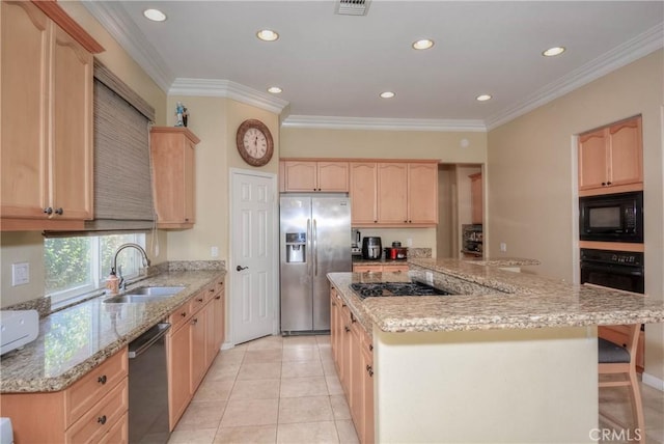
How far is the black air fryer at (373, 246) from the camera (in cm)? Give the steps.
Opposite edges: (372, 236), (372, 260)
True span ≈ 33.8 cm
Apparent span = 260 − 236 = 24 px
Focal length ≈ 330 px
Distance from the camera = focal length × true span ÷ apparent span = 330 × 33.8 ÷ 24 = 464.7 cm
